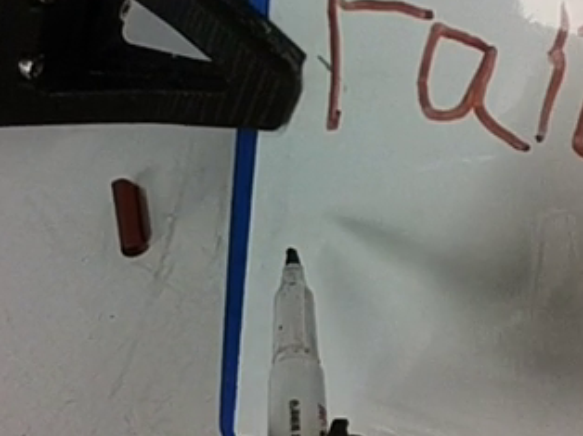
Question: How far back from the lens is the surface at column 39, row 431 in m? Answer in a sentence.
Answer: Measured from the camera, the surface at column 39, row 431 is 0.271 m away.

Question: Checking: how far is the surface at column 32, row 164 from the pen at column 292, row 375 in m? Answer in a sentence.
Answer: As the crow flies, the surface at column 32, row 164 to the pen at column 292, row 375 is 0.295 m.

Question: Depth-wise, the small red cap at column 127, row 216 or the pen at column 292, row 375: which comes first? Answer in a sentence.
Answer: Of the small red cap at column 127, row 216 and the pen at column 292, row 375, the shallower in depth is the pen.

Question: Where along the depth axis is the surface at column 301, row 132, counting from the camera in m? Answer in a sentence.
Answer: Relative to the camera, the surface at column 301, row 132 sits at a depth of 0.150 m.

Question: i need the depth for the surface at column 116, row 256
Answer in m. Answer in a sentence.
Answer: The distance between the lens and the surface at column 116, row 256 is 0.311 m.

